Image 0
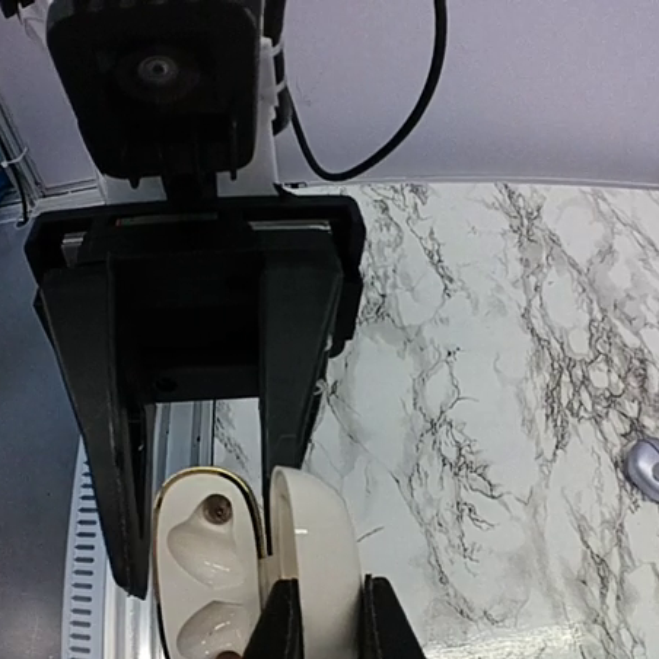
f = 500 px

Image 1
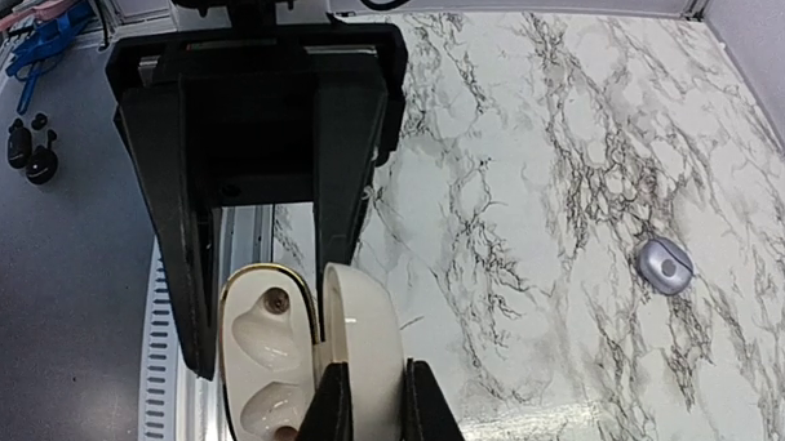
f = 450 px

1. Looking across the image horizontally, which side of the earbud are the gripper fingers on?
left
